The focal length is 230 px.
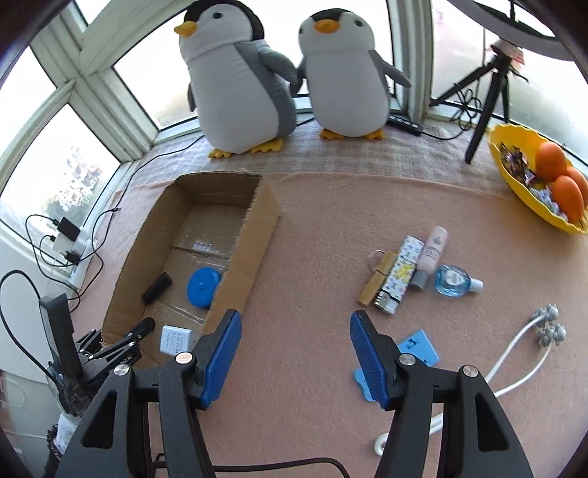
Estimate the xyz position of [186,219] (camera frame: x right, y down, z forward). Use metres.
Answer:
(-0.168, -0.056, 0.320)

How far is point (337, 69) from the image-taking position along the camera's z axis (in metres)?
0.219

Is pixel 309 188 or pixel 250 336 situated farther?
pixel 309 188

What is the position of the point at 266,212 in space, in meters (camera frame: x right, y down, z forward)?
(-0.031, -0.047, 0.241)

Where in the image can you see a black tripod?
(485, 107)

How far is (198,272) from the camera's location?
0.256 metres

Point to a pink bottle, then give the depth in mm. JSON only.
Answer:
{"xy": [432, 256], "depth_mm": 194}

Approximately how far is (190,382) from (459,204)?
1.023 feet

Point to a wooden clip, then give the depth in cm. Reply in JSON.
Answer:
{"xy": [379, 279], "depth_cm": 20.4}

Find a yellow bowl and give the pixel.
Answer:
[515, 173]

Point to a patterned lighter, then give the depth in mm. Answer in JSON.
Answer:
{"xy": [399, 274], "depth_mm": 202}

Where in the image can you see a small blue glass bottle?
(454, 280)

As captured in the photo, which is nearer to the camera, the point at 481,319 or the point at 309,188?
the point at 481,319

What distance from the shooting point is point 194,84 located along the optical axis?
0.260 metres

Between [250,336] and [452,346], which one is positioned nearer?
[452,346]

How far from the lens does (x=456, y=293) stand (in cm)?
17.9

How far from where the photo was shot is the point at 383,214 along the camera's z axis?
0.248m

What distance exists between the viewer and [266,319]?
229 mm

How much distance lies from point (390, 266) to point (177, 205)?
0.983ft

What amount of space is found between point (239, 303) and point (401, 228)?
7.58 inches

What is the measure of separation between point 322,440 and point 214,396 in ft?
0.549

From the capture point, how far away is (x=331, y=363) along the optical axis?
195mm

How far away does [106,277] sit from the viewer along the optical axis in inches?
13.37
